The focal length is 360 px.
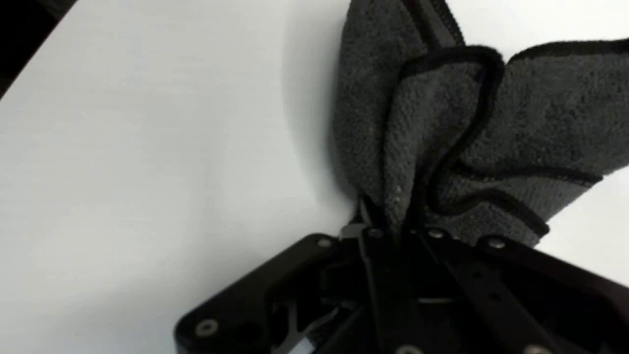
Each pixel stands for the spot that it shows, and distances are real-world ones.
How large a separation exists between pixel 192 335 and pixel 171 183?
114 mm

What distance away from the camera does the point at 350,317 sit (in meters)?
0.091

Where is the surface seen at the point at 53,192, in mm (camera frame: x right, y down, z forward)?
(-131, 7, 179)

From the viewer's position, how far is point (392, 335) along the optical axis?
7.3cm

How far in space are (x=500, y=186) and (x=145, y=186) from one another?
6.51 inches

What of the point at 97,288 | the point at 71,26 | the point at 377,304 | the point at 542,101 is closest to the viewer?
the point at 377,304

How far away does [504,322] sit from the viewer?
78 mm

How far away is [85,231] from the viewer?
0.576 feet

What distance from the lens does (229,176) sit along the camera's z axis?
7.18 inches

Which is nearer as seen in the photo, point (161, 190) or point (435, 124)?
point (435, 124)

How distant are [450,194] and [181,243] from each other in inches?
4.98

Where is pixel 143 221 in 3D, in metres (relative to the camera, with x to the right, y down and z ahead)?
(-0.085, 0.021, 0.177)

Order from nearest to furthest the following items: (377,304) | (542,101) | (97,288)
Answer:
1. (377,304)
2. (542,101)
3. (97,288)

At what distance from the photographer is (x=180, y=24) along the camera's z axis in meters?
0.199

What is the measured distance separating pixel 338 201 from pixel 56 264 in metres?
0.138

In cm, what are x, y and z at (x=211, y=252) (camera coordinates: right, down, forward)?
(-5.1, 3.6, 17.4)

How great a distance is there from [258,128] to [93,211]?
0.297ft

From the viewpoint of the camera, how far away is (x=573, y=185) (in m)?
0.149

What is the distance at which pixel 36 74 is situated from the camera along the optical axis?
0.191 metres

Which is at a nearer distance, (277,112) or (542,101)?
(542,101)

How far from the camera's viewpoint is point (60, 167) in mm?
182

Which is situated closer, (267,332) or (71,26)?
(267,332)

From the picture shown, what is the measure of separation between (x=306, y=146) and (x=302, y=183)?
20mm
